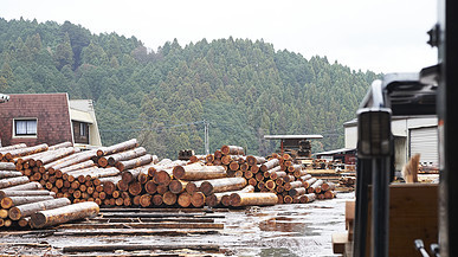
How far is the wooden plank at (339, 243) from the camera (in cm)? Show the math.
Opposite edges: (339, 233), (339, 254)
Actual size ≈ 14.1 cm
Size in the image = 254 - 233 = 21 px
Focal length ≈ 650 px
Distance = focal length · actual size / size in the image = 650 · 14.1 / 21 = 436.4 cm
